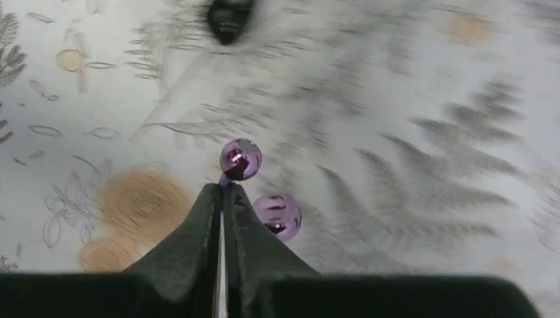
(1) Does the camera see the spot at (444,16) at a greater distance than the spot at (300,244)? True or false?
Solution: False.
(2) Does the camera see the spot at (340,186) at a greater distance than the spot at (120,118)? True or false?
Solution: True.
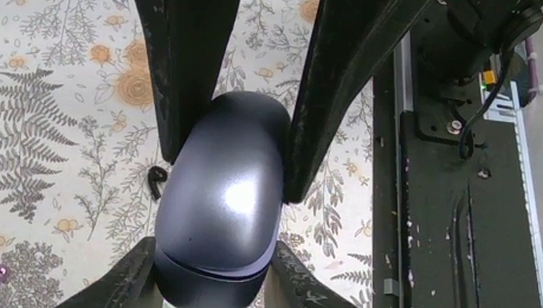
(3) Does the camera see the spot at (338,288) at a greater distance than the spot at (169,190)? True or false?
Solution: True.
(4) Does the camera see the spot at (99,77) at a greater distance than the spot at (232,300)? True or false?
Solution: True.
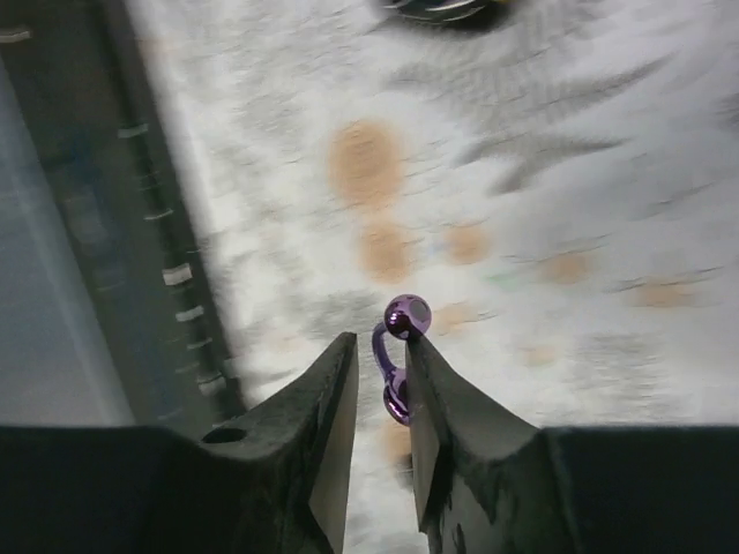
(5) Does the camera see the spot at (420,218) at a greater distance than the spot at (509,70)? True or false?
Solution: True.
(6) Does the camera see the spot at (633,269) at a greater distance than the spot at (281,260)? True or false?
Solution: False.
